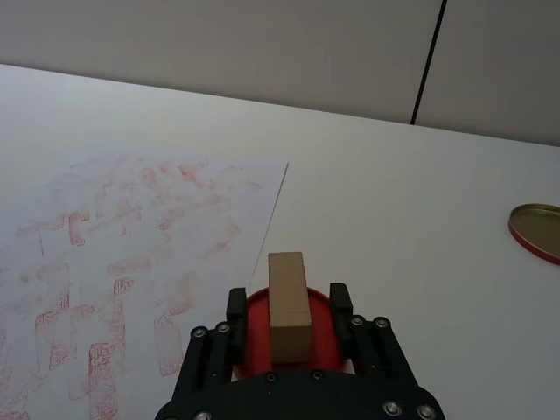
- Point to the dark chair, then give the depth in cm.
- There isn't a dark chair in this view.
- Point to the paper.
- (131, 227)
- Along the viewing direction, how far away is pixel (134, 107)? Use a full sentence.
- The range from the camera to pixel (134, 107) is 41.6 centimeters.
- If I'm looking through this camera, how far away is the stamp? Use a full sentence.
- The camera is separated from the stamp by 15.8 centimeters.
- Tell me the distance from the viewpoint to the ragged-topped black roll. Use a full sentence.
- I don't see any ragged-topped black roll in this image.
